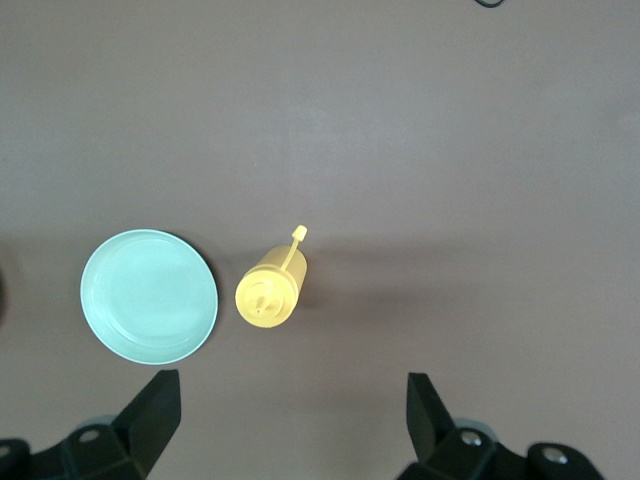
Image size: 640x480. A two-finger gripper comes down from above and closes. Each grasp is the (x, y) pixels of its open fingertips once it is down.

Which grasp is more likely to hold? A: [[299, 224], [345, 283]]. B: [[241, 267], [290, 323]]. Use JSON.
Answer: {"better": "B", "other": "off_balance"}

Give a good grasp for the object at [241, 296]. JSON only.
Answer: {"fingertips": [[249, 260], [294, 321]]}

